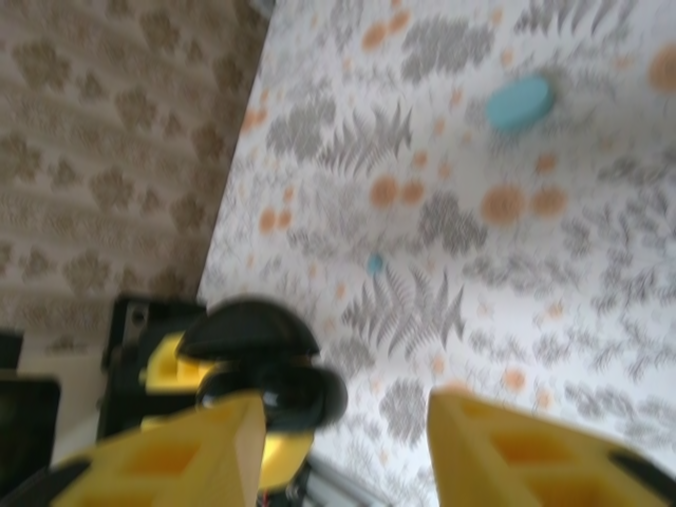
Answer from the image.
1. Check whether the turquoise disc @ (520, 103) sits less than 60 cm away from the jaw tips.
yes
